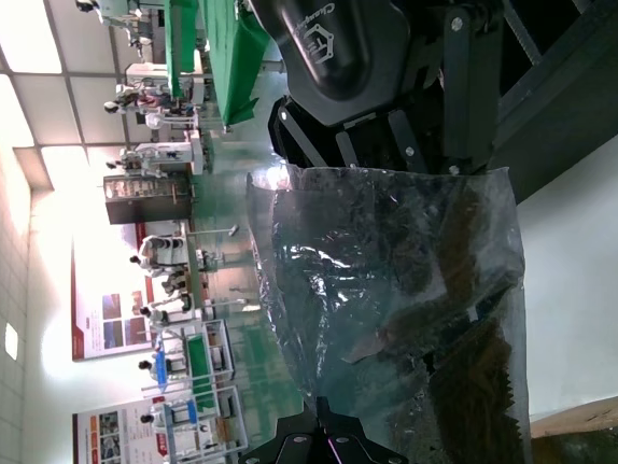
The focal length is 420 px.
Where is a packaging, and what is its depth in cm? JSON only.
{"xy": [392, 269], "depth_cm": 16.4}
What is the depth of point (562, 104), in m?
0.301
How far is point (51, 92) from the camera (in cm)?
636.8
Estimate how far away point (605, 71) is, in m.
0.275
